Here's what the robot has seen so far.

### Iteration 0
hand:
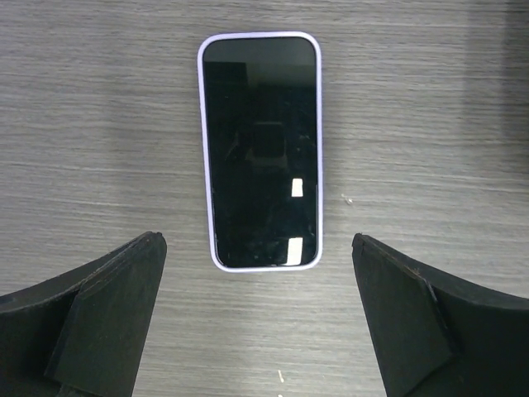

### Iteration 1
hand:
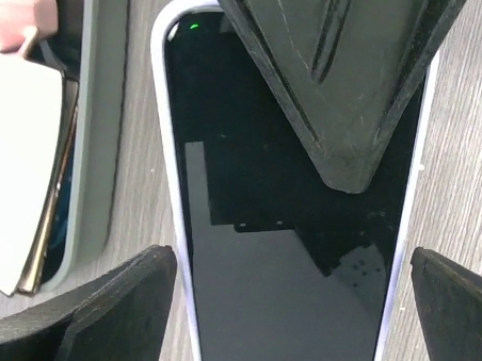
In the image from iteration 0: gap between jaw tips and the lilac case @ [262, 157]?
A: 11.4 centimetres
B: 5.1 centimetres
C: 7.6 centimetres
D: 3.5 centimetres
C: 7.6 centimetres
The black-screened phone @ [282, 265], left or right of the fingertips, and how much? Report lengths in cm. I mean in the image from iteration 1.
0.4 centimetres left
